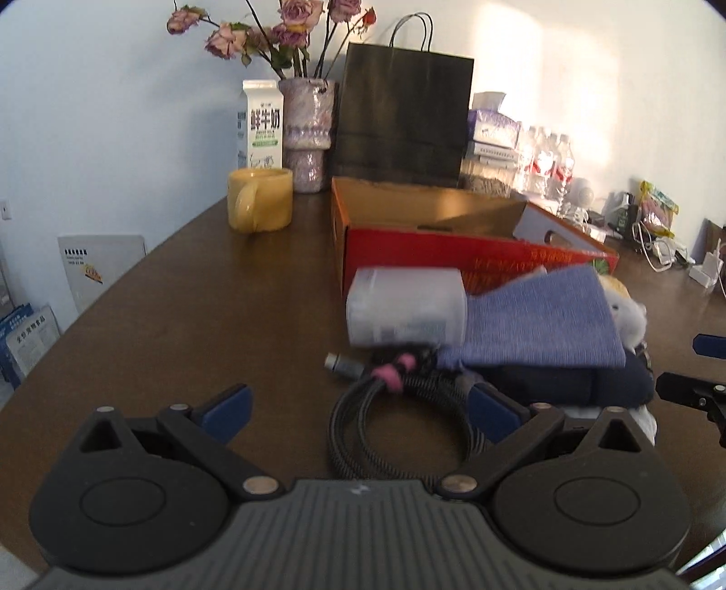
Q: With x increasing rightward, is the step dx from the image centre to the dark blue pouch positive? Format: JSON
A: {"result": "yes"}
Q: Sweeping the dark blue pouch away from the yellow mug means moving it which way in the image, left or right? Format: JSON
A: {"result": "right"}
